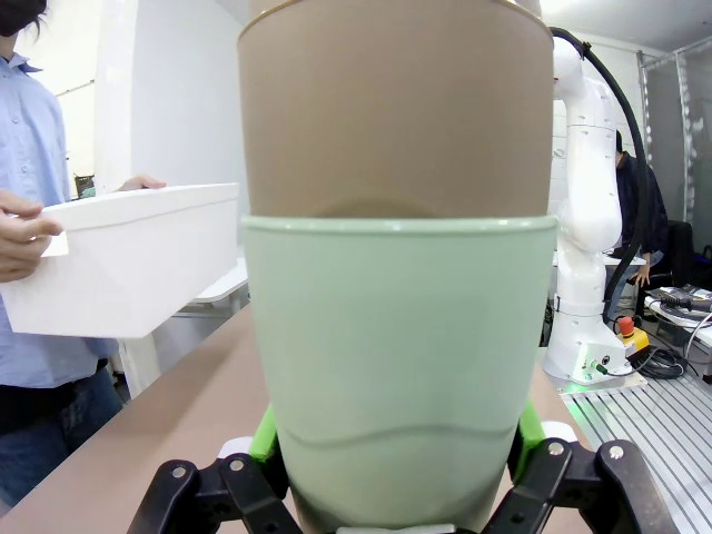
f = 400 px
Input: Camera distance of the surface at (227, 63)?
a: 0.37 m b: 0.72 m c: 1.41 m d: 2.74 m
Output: d
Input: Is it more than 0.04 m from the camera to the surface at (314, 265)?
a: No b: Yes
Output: b
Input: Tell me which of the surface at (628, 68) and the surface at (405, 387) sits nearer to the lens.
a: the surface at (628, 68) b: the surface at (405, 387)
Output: b
